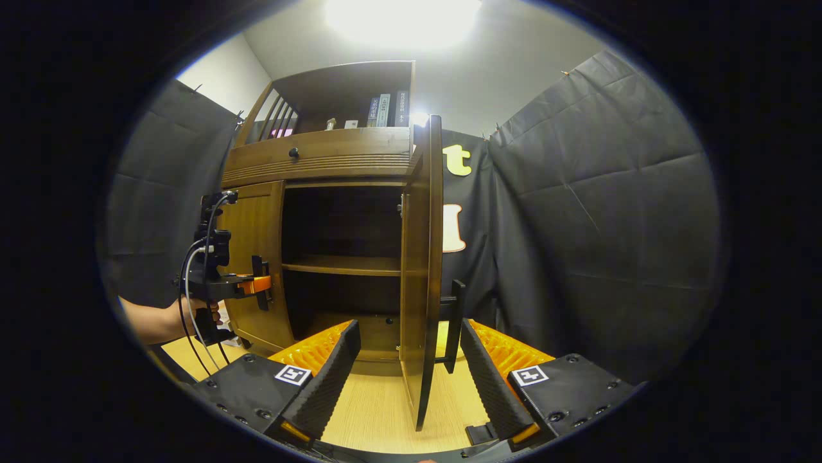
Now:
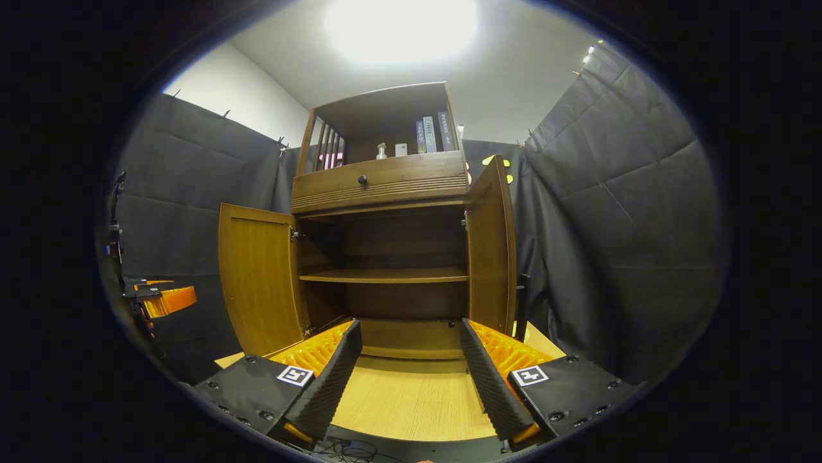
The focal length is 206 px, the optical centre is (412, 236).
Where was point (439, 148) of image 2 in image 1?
[389, 125]
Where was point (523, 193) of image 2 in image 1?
[479, 186]
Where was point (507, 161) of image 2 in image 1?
[468, 152]
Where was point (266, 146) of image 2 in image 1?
[225, 119]
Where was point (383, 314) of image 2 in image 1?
[318, 306]
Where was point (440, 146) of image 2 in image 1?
[391, 124]
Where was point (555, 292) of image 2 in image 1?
[504, 292]
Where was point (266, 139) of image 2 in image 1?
[227, 113]
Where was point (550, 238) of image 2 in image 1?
[503, 235]
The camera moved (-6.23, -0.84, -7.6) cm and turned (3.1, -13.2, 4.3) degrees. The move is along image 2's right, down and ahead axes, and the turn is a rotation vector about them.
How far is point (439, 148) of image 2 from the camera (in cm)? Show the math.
Same point in image 1: (389, 125)
Lens distortion: too large to triangulate
Depth by eye ~ 67.2 cm
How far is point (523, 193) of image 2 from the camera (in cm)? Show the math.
Same point in image 1: (479, 186)
Lens distortion: too large to triangulate
Depth by eye ~ 124.0 cm
